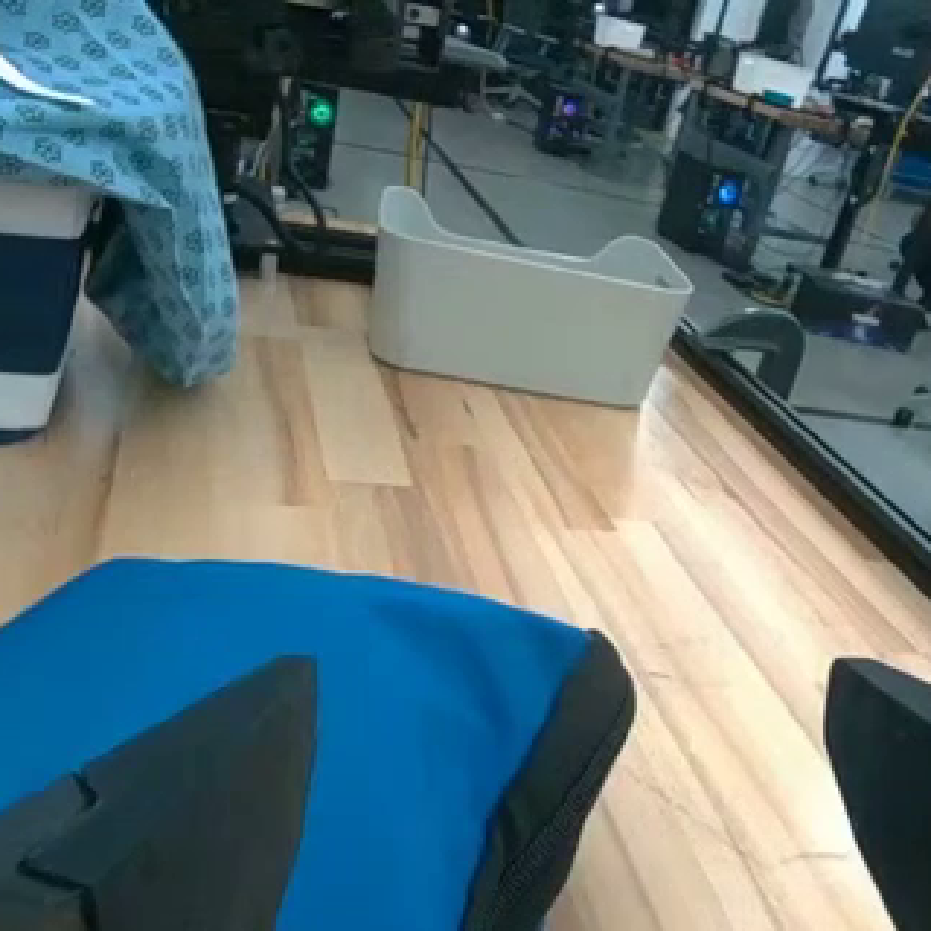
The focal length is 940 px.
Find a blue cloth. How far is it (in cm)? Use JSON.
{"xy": [440, 664], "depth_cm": 23.2}
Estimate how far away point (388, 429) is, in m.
0.501
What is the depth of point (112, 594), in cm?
24.4
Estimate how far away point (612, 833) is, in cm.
28.8
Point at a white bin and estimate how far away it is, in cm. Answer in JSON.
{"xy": [498, 315], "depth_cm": 55.9}
